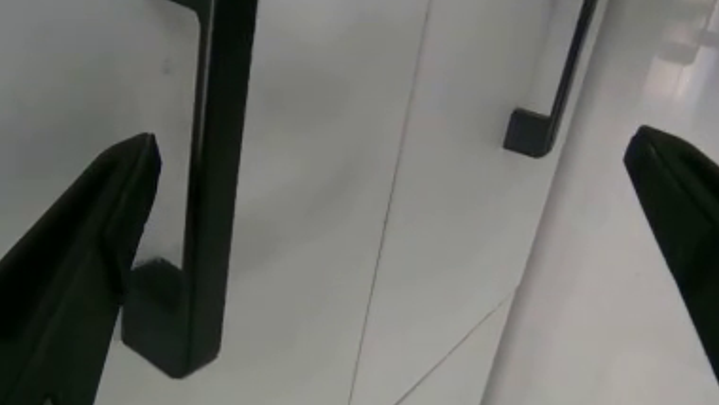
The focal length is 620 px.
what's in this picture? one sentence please a close-up of white cabinet or drawer fronts with two black bar handles, seen at a tilt between the dark fingers of a gripper.
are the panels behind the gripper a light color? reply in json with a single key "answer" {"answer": "yes"}
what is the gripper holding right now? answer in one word nothing
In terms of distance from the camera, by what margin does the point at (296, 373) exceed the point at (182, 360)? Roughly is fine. About 100 millimeters.
